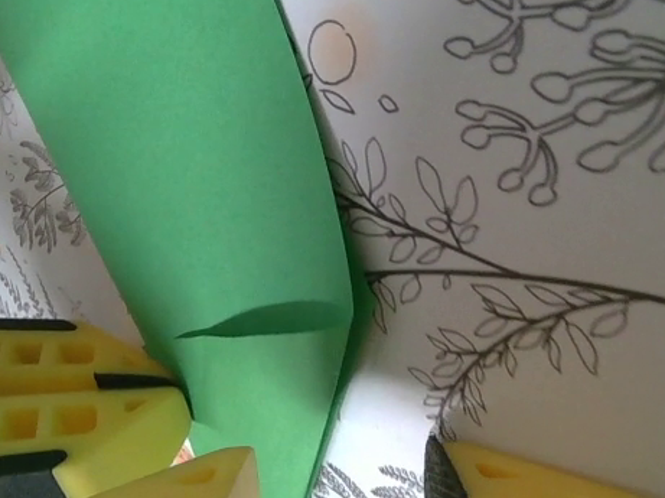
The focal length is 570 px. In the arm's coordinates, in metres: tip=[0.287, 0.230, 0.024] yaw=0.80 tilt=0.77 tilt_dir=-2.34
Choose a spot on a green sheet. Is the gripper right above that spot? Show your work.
Green sheet: at (134, 23)
Going straight down, the gripper lands at: (392, 432)
Gap right in the picture ≈ -0.062 m
Gap up in the picture ≈ 0.067 m
Picture right, in the arm's axes = (cos(yaw), sin(yaw)) = (cos(0.80), sin(0.80)) = (0.697, 0.717)
Picture up, in the arm's axes = (-sin(yaw), cos(yaw)) = (-0.717, 0.697)
Move = gap right · picture right + gap up · picture up = -0.062 · (0.697, 0.717) + 0.067 · (-0.717, 0.697) = (-0.091, 0.002) m
Goal = tip + move = (0.287, 0.230) + (-0.091, 0.002) = (0.196, 0.232) m
Distance to move = √((-0.091)² + 0.002²) = 0.091 m
Lined up (within 0.02 m)? 0.091 ≥ 0.02, so no
